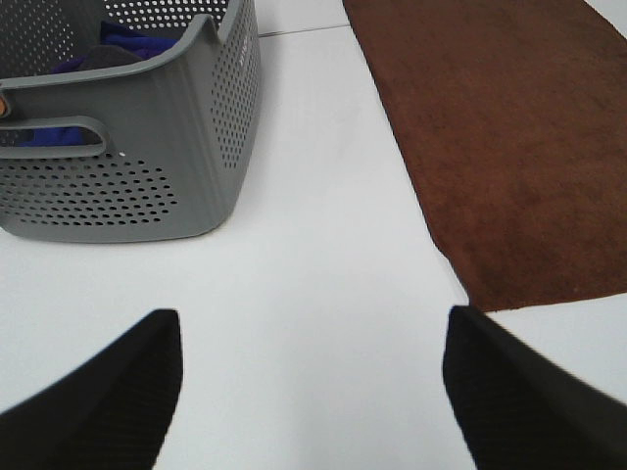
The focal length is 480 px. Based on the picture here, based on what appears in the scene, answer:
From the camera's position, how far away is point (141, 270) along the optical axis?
0.439 meters

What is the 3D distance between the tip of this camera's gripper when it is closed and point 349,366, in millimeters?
263

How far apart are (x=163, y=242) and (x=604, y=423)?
1.409ft

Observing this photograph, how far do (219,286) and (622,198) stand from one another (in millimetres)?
382

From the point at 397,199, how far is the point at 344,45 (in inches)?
11.39

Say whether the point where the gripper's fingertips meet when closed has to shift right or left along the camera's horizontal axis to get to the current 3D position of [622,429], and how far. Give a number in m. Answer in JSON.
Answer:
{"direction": "right", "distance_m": 0.044}

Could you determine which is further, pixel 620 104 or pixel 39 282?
pixel 620 104

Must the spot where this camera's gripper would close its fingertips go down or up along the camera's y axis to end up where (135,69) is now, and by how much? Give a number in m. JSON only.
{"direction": "up", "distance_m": 0.123}

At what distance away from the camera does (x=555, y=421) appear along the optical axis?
0.072 metres

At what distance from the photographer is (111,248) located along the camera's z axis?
0.459m

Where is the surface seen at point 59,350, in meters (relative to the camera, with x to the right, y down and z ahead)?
(-0.203, 0.110, 0.393)

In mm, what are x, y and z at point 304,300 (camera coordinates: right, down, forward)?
(-6, 73, 409)

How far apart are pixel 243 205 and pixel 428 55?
33.1 centimetres

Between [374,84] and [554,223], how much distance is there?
27.2 centimetres

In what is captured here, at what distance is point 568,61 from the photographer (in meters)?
0.604

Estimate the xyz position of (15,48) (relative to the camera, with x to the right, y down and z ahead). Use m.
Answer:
(-0.312, -0.174, 0.514)

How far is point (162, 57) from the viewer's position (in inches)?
12.37

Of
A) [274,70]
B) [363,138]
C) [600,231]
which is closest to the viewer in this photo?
[600,231]

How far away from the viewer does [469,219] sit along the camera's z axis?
45.3 centimetres

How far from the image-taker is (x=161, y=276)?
433mm

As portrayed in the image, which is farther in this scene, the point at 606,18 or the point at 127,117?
the point at 606,18

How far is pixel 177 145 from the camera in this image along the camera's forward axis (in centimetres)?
36.6

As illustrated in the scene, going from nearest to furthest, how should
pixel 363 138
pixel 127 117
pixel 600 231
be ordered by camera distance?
pixel 127 117, pixel 600 231, pixel 363 138

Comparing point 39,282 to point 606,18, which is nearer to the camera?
point 39,282

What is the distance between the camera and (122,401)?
3.40 inches

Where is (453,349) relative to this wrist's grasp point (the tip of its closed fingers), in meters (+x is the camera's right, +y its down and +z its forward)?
(0.033, 0.000, -0.007)

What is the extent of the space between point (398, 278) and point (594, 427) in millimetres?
350
